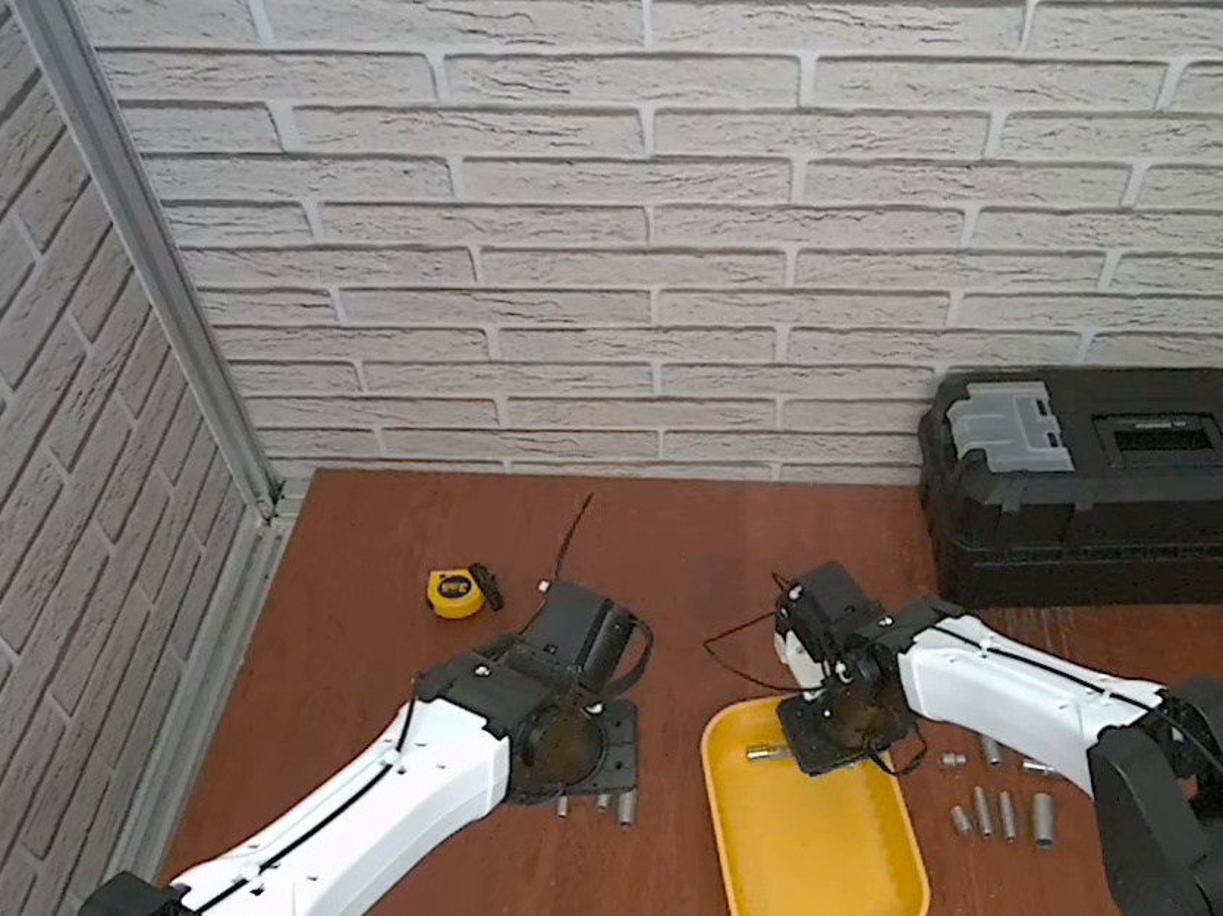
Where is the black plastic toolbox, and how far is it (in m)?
(1040, 485), 1.007 m
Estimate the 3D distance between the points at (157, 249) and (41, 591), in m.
0.351
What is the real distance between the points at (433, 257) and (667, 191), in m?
0.244
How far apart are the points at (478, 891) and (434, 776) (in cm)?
42.2
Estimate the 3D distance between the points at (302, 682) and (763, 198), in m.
0.654
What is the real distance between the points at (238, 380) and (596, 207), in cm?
45.0
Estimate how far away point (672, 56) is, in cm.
89.0
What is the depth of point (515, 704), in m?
0.605
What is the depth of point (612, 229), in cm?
102.0
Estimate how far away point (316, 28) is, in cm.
87.3
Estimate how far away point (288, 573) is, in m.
1.163
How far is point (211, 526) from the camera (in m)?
1.177
